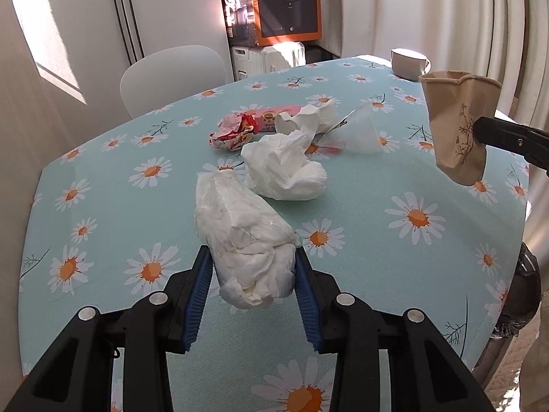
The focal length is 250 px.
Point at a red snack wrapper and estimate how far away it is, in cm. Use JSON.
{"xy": [236, 130], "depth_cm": 27.6}
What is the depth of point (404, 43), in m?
0.76
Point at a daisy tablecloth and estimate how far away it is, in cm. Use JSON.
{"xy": [390, 291], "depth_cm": 15.0}
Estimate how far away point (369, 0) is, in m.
0.77
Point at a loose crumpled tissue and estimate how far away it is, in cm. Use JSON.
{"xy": [283, 167], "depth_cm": 20.0}
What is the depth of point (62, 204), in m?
0.27
